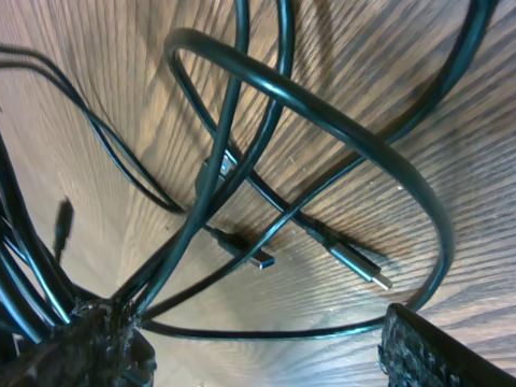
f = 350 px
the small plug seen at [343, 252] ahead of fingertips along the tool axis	61 millimetres
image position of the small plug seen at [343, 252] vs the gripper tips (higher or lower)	Higher
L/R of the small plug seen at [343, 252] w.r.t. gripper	Right
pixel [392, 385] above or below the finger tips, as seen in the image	Below
